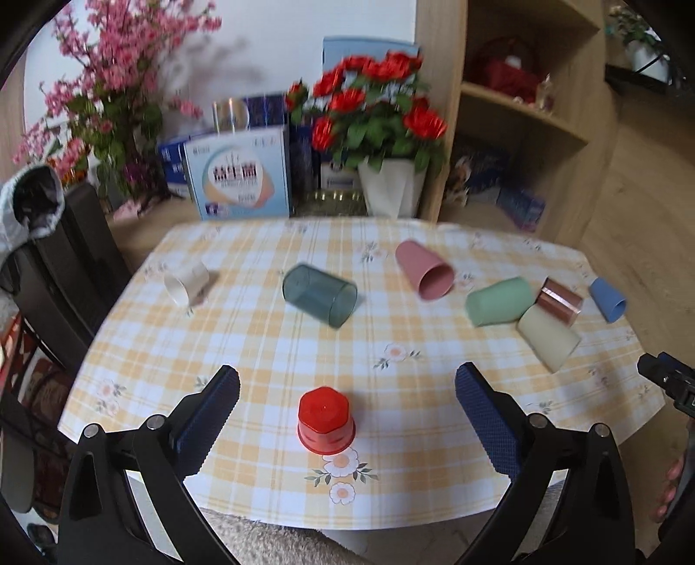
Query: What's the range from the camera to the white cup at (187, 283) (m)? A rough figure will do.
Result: ~0.38 m
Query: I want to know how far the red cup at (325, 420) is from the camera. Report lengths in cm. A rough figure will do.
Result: ~22 cm
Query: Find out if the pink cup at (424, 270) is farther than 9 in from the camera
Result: yes
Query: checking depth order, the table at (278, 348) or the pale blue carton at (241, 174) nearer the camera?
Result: the table
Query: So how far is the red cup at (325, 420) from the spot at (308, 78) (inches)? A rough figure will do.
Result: ~35 in
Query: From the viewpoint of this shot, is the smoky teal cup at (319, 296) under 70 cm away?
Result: yes
